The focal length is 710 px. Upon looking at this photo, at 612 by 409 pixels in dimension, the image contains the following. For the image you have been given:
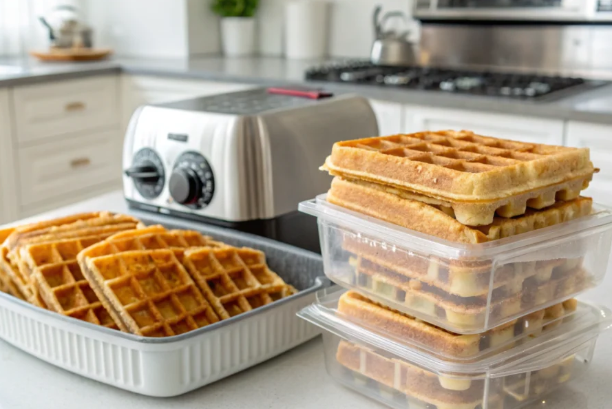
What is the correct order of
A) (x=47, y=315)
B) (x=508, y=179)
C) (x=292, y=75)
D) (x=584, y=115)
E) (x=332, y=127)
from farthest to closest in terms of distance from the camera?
(x=292, y=75), (x=584, y=115), (x=332, y=127), (x=47, y=315), (x=508, y=179)

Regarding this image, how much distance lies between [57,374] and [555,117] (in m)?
1.75

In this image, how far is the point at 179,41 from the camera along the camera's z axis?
3.53 meters

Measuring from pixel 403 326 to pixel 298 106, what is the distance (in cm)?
60

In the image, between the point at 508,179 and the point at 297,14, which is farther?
the point at 297,14

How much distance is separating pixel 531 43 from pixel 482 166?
7.90ft

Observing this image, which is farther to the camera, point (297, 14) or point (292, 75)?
point (297, 14)

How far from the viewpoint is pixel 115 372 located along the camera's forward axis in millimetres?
718

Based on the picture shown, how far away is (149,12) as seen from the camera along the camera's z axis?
11.8 ft

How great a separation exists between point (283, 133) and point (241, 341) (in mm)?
453

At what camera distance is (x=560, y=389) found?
2.53 ft

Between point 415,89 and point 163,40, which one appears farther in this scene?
point 163,40

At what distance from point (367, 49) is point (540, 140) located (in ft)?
4.67

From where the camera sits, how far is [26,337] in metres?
0.78

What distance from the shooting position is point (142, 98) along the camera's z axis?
3113mm

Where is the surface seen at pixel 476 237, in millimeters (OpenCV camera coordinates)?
(145, 28, 610)

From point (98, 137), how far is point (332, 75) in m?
1.07

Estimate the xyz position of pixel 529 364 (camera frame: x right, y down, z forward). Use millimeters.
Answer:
(213, 153, 681)

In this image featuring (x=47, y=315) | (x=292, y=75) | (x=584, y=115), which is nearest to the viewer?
(x=47, y=315)

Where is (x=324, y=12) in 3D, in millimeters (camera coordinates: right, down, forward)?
(90, -925, 3451)

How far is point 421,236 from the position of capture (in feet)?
2.07

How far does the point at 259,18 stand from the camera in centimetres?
373

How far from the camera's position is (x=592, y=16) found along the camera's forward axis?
8.79ft
